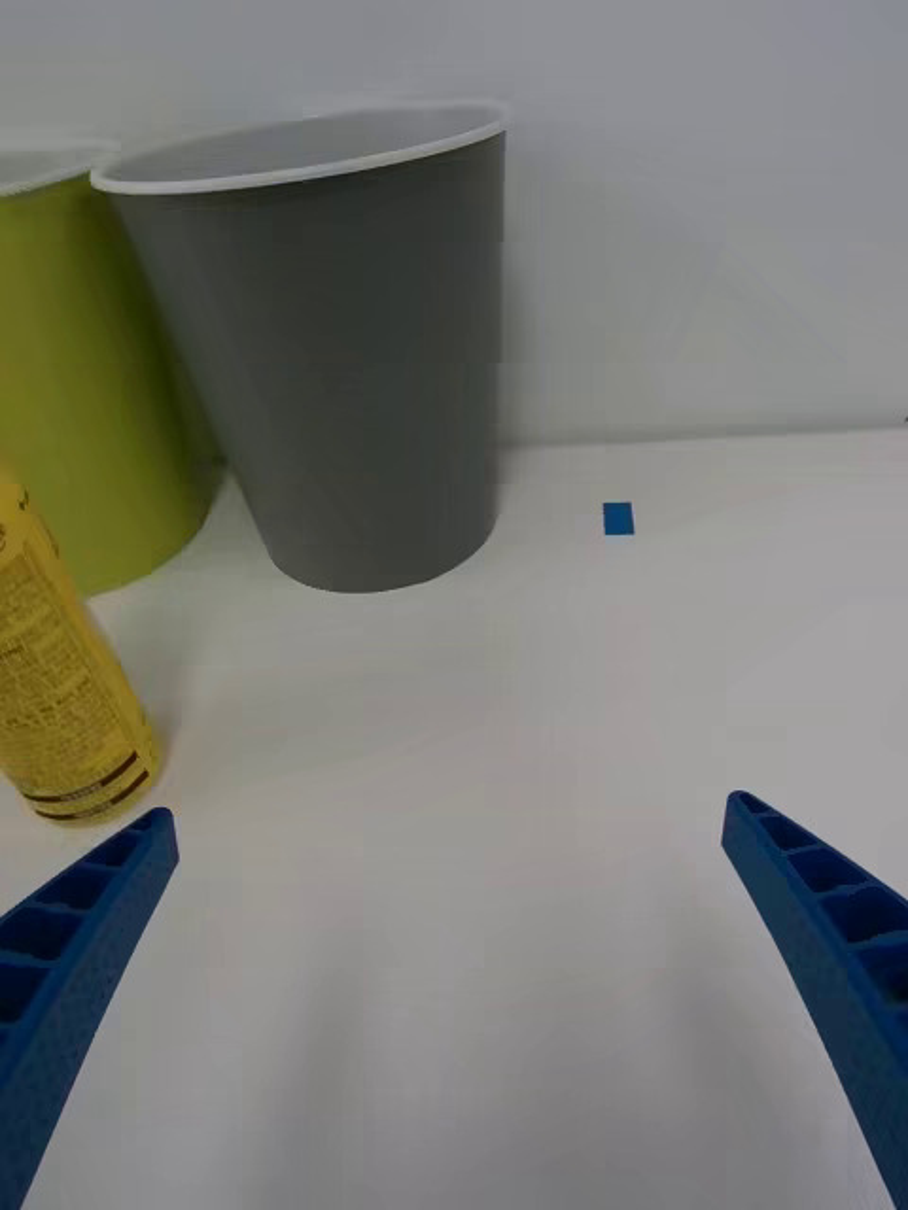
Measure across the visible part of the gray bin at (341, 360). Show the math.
Actual span ≈ 28.6 cm
Opposite edges: (294, 120), (364, 591)
Span in pixels = sqrt((364 - 294)^2 + (591 - 120)^2) = 476 px
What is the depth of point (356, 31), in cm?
40.8
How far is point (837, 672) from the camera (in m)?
0.37
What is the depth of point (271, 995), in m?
0.27
